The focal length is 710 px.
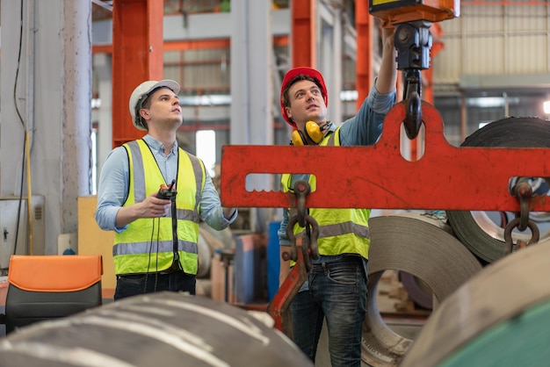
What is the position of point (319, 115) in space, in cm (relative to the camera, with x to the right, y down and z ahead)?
(18, -28, 289)

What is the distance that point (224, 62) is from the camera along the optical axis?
66.6 feet

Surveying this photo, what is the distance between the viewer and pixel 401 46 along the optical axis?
2012 millimetres

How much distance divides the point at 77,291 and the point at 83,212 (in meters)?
2.14

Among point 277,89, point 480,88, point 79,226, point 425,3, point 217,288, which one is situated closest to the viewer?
point 425,3

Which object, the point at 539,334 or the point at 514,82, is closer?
the point at 539,334

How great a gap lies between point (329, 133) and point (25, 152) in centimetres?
328

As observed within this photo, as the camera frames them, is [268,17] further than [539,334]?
Yes

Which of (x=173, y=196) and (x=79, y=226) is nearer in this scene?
(x=173, y=196)

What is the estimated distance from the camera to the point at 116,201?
2.91 metres

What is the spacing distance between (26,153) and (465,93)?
1749 cm

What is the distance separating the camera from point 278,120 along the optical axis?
1952cm

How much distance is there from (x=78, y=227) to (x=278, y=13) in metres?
9.73

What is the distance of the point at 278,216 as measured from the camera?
30.7ft

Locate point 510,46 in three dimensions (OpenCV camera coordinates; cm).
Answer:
(682, -395, 2056)

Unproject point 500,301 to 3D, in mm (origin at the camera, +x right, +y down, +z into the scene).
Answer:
(410, 215, 1294)

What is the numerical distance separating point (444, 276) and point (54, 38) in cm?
335

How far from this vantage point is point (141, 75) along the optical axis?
5238 mm

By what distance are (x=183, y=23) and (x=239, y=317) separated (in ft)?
46.4

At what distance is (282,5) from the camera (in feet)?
51.0

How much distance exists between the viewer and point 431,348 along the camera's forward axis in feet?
4.37

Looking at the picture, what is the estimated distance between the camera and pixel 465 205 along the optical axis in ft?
6.46

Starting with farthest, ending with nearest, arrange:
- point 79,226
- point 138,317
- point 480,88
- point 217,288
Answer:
point 480,88
point 217,288
point 79,226
point 138,317
